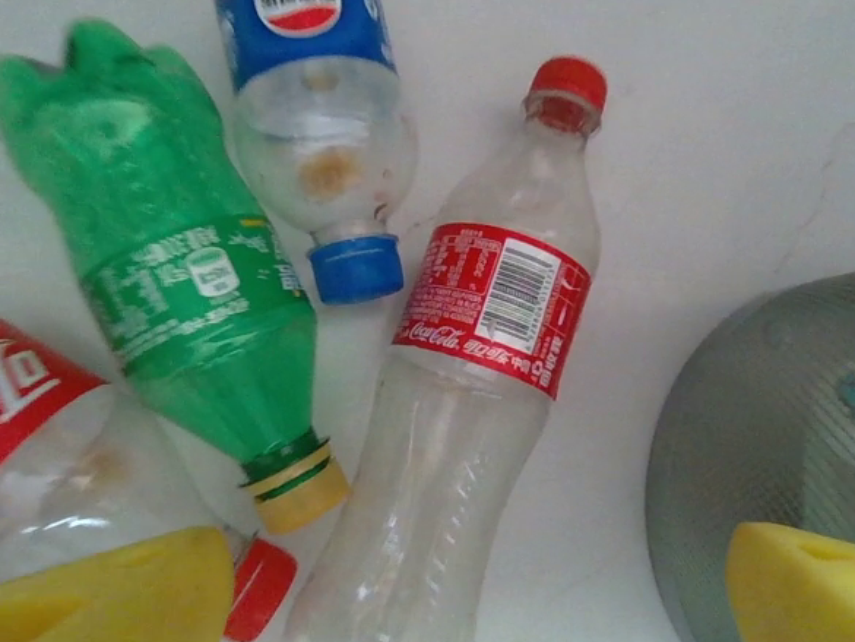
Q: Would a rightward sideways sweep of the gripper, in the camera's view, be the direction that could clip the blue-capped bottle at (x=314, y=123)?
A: No
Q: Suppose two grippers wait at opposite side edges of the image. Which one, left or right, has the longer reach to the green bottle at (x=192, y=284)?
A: Right
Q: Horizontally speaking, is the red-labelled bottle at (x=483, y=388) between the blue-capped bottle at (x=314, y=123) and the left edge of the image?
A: No
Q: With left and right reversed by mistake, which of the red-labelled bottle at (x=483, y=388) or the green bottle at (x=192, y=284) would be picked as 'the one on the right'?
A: The green bottle
